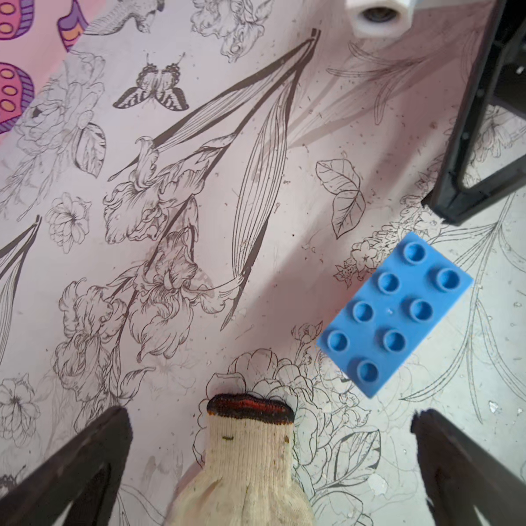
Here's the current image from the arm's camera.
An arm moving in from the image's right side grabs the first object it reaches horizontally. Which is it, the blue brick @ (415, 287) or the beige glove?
the blue brick
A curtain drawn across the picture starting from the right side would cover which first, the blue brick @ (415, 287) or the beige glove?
the blue brick
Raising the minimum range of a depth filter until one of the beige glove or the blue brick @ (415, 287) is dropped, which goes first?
the blue brick
